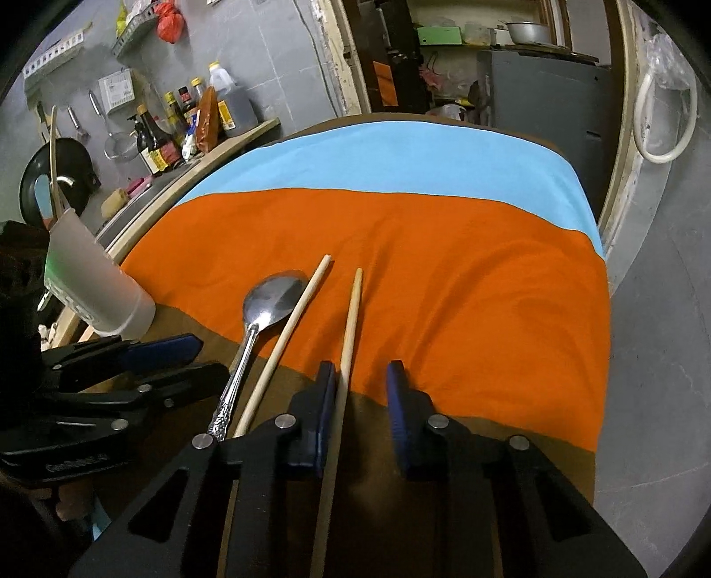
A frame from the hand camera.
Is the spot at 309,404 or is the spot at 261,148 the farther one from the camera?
The spot at 261,148 is further away.
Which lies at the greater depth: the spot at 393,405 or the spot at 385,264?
The spot at 385,264, by depth.
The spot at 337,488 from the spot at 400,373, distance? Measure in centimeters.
About 5 cm apart.
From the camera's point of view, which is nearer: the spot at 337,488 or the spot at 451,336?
The spot at 337,488 is closer to the camera.
